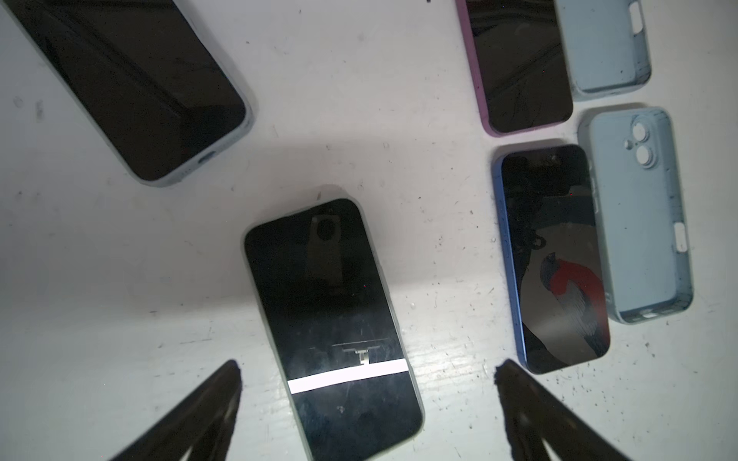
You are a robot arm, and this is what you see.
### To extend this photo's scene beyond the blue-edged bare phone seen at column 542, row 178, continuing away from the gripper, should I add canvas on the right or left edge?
right

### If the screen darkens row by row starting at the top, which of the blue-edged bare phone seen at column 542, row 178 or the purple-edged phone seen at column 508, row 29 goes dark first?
the purple-edged phone

